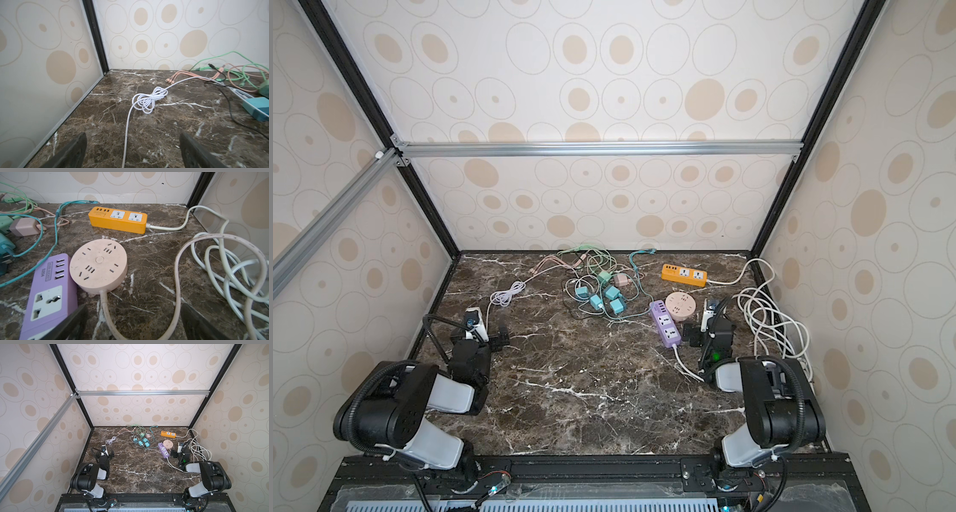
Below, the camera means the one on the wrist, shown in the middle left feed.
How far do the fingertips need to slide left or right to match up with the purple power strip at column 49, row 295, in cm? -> 12.0cm left
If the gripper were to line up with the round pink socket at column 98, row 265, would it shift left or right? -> left
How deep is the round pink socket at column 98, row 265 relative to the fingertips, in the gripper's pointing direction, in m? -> 0.081m
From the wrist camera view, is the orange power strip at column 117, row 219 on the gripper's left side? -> yes
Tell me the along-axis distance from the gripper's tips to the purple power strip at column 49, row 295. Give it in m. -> 0.035m
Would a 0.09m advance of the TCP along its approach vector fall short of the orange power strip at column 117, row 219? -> yes
